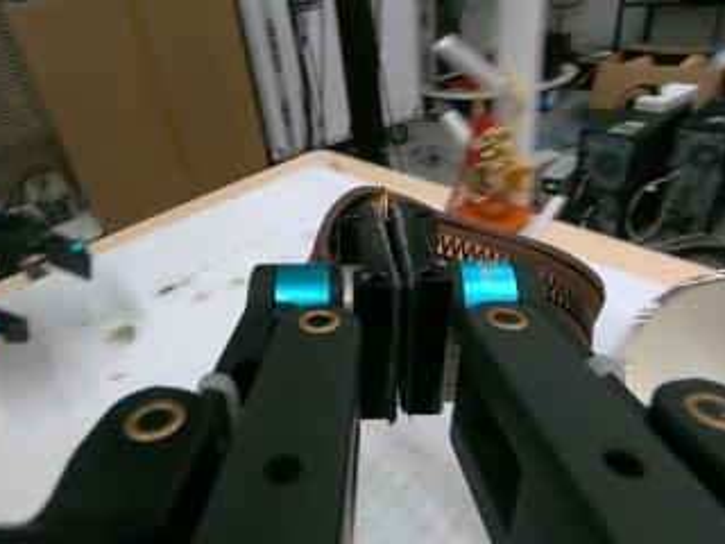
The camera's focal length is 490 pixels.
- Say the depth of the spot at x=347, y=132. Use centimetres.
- 230.0 cm
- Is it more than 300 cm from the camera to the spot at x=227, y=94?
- no
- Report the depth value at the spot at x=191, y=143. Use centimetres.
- 186.3 cm
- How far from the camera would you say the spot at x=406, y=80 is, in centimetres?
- 244.7 cm
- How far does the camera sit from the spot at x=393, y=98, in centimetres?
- 244.7 cm
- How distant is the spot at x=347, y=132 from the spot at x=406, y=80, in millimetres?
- 440 mm
